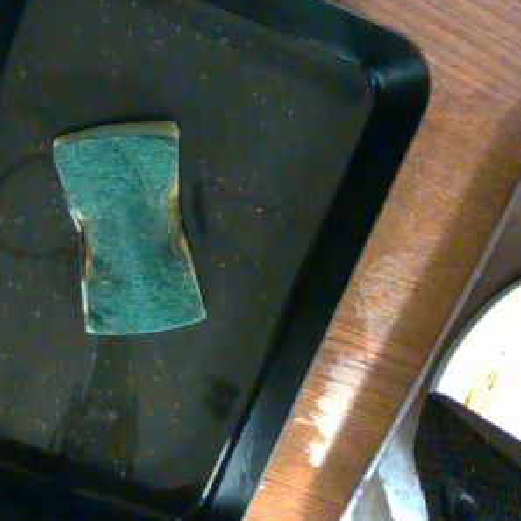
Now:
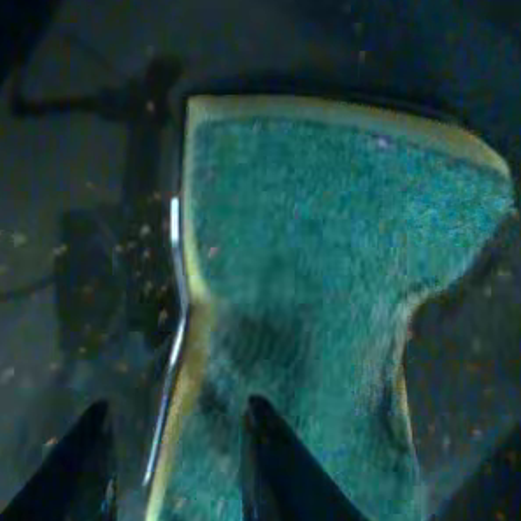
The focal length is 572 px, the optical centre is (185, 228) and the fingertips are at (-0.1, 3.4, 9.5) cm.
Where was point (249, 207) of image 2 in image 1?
[81, 173]
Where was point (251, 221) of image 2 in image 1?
[83, 178]
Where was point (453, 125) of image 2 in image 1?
[158, 120]
